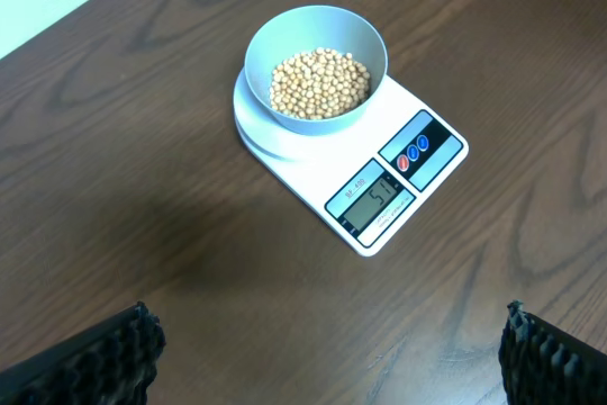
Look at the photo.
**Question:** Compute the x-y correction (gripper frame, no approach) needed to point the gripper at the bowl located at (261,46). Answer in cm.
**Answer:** Go 6.3cm left and 5.5cm up.

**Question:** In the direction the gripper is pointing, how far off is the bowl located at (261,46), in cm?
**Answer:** About 28.0cm.

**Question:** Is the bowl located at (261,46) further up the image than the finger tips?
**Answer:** Yes.

